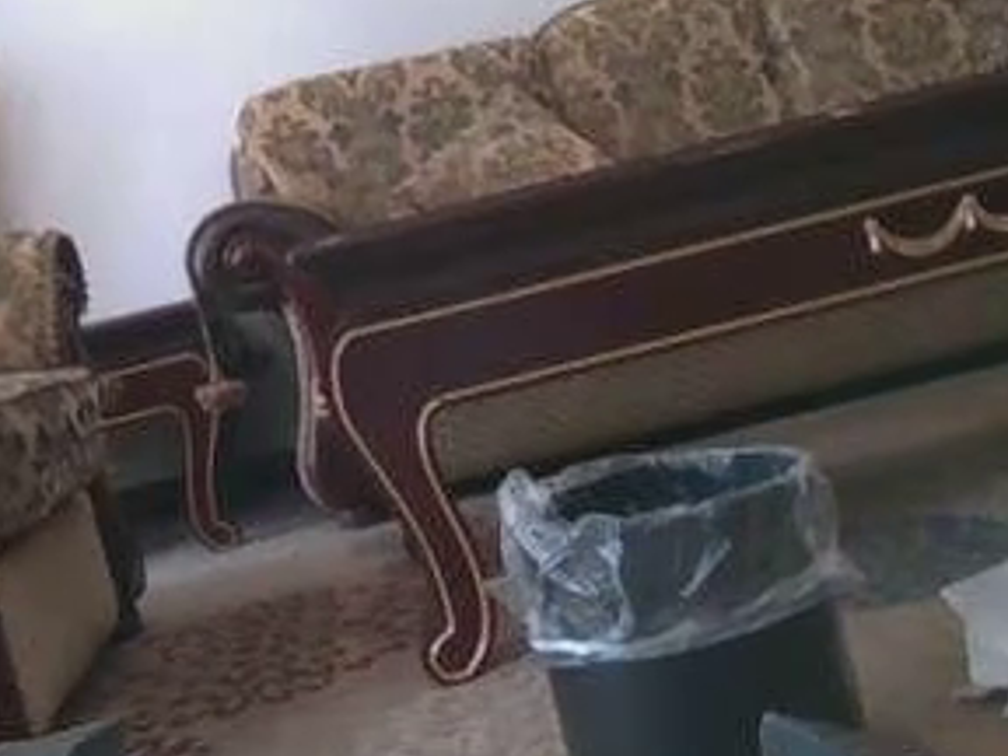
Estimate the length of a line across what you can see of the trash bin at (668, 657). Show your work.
Physical size ≈ 19.6 cm
Edge pixels: (546, 672), (841, 637)
Size in the image = √((841 - 546)² + (672 - 637)²) = 297 px
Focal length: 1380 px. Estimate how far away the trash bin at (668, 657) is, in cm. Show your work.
Distance from the camera = focal length × physical size / size in the image = 1380 × 19.6 / 297 = 91.1 cm
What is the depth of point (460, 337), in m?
1.48
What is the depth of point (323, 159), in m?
3.15
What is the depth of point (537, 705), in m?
1.38
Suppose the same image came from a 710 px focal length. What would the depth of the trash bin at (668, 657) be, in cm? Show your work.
Distance from the camera = focal length × physical size / size in the image = 710 × 19.6 / 297 = 46.9 cm
